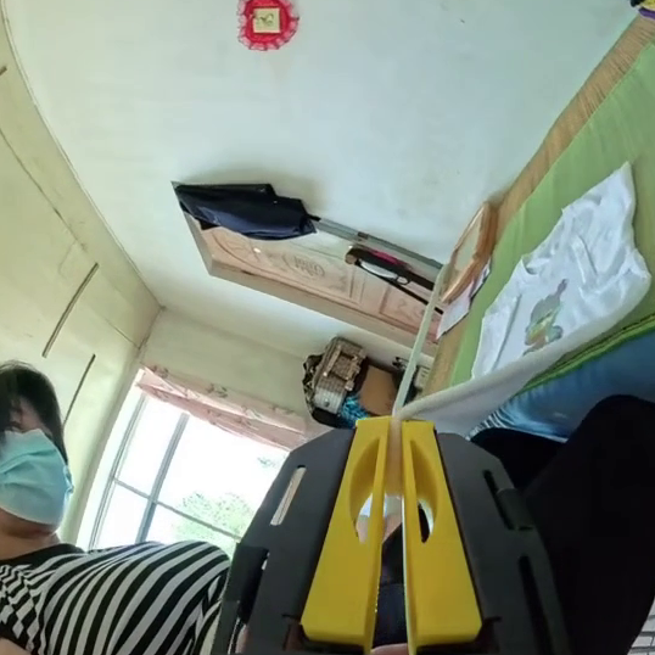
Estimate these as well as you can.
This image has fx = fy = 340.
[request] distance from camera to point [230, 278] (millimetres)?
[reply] 3346 millimetres
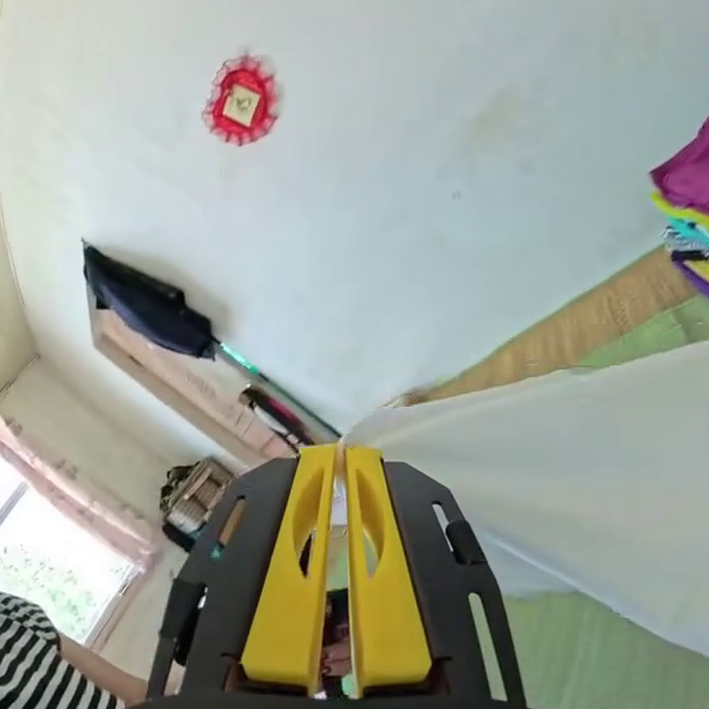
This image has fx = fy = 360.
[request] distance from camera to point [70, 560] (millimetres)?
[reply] 2559 millimetres
